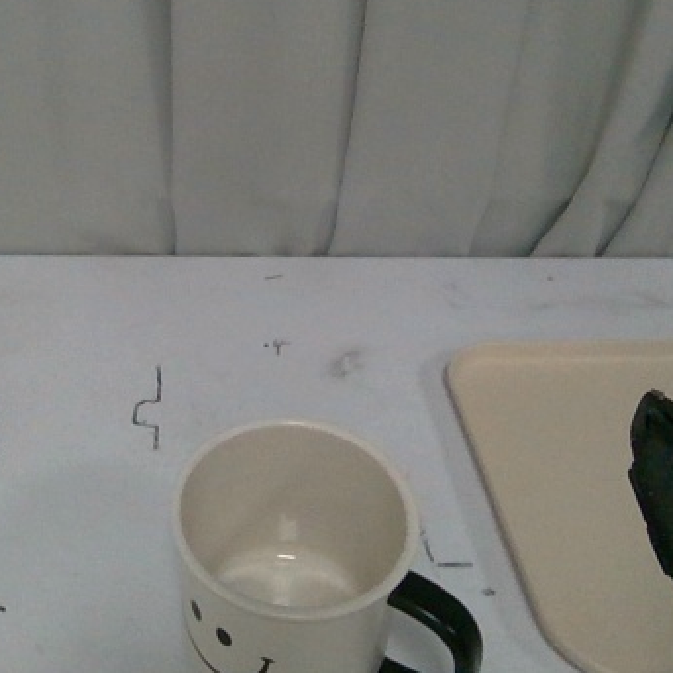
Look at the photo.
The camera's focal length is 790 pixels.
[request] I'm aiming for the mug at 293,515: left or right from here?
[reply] right
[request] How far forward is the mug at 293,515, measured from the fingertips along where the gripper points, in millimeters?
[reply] roughly 174 mm
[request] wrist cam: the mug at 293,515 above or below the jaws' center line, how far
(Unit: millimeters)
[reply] 228 mm down
